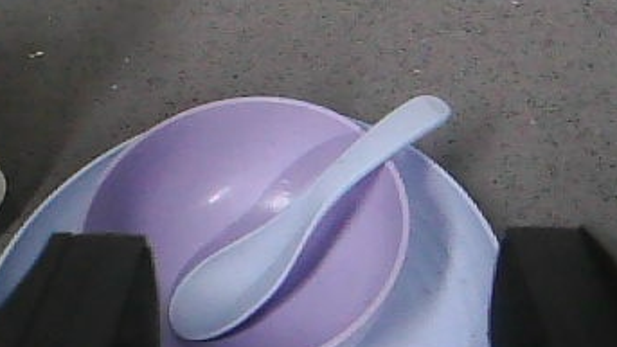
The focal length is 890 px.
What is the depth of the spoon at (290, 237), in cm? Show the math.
Actual size ≈ 14.9 cm
Opposite edges: (175, 330), (451, 110)
Size in the image = sqrt((451 - 175)^2 + (330 - 110)^2) = 353 px
Distance = focal length * actual size / size in the image = 890 * 14.9 / 353 = 37.6 cm
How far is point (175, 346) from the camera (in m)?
0.369
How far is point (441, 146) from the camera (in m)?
0.458
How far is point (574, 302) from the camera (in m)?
0.100
